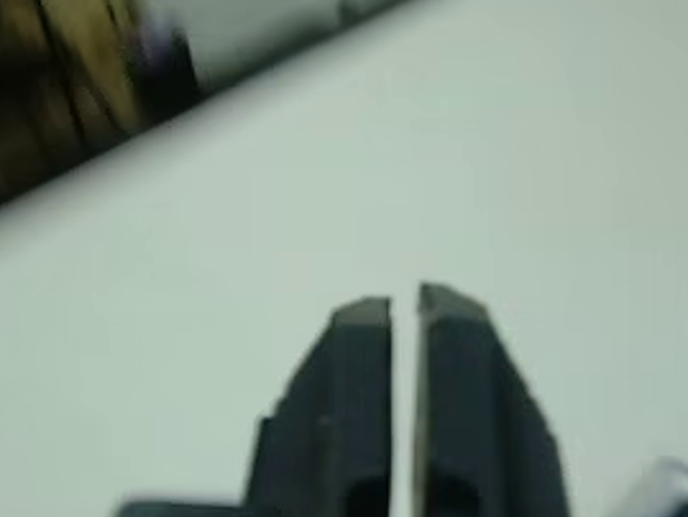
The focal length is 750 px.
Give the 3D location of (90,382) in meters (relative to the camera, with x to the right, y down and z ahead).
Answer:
(-0.155, 0.076, 0.467)

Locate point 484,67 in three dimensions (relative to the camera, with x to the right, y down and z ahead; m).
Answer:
(0.129, -0.172, 0.718)

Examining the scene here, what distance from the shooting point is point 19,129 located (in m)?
2.444

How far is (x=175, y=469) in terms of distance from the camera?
38.0 centimetres

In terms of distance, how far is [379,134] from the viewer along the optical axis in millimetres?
657

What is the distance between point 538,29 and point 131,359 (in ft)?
1.684

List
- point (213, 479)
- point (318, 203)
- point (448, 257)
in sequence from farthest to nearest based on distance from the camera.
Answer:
point (318, 203) → point (448, 257) → point (213, 479)

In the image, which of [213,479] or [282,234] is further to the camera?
[282,234]

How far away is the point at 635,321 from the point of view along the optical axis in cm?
37.6

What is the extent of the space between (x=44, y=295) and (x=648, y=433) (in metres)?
0.448

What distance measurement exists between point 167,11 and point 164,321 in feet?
7.638

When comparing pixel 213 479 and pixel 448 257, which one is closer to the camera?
pixel 213 479

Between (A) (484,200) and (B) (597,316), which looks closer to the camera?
(B) (597,316)

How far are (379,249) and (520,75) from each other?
271 mm

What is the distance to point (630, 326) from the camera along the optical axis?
1.228 feet

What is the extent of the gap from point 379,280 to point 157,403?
15.2cm

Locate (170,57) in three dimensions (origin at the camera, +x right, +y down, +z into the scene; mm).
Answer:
(-511, -583, 2396)

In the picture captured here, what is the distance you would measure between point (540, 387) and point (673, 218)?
155 mm

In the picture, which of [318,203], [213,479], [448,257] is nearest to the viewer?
[213,479]

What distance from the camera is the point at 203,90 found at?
2553mm

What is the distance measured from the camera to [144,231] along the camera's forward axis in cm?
62.8

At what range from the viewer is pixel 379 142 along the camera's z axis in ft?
2.118

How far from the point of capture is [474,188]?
53.8cm
